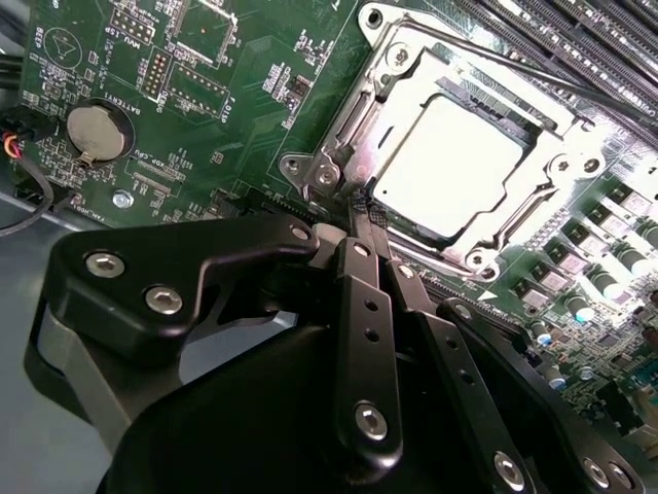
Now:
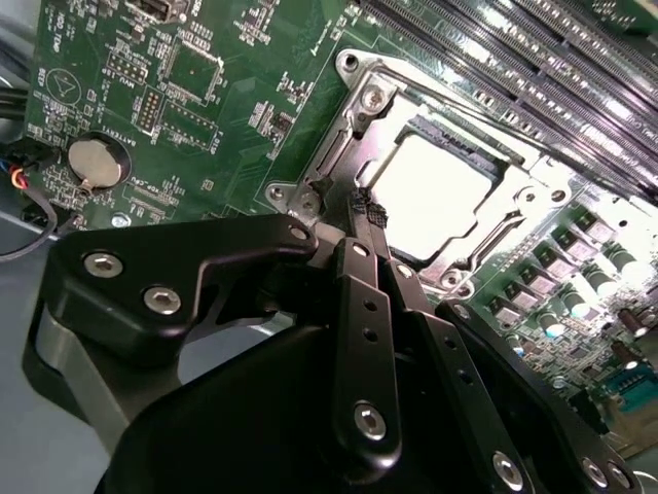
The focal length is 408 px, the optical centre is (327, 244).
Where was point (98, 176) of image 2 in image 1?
[99, 147]
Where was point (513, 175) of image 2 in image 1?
[545, 142]
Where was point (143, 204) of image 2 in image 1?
[147, 180]
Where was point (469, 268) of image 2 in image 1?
[495, 246]
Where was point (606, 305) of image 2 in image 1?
[638, 287]
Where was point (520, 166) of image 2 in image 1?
[553, 131]
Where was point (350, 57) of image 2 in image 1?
[373, 12]
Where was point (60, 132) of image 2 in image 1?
[58, 99]
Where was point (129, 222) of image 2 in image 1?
[131, 201]
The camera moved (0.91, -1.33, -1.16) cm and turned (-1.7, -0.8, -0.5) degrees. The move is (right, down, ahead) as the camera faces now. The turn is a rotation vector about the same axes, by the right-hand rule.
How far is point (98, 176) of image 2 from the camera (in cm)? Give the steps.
In image 1: (99, 147)
Lens distortion: small
Corrected for the turn = (99, 147) rotated by (1.7, 0.8, 0.5) degrees = (106, 133)
Shift in y = 133 − 176 = -43 px
Pixels from centre = 133 − 244 = -111 px
Depth = (focal length × move down − pixels from centre × move ahead) / shift = (408 × (-1.33) − (-111) × (-1.16)) / (-43) = (-542.64 − 128.76) / (-43) = -671.4 / (-43) = 15.6 cm
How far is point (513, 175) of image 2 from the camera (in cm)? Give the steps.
In image 1: (545, 142)
Lens distortion: small
Corrected for the turn = (545, 142) rotated by (1.7, 0.8, 0.5) degrees = (555, 130)
Shift in y = 130 − 175 = -45 px
Pixels from centre = 130 − 244 = -114 px
Depth = (focal length × move down − pixels from centre × move ahead) / shift = (408 × (-1.33) − (-114) × (-1.16)) / (-45) = (-542.64 − 132.24) / (-45) = -674.88 / (-45) = 15.0 cm
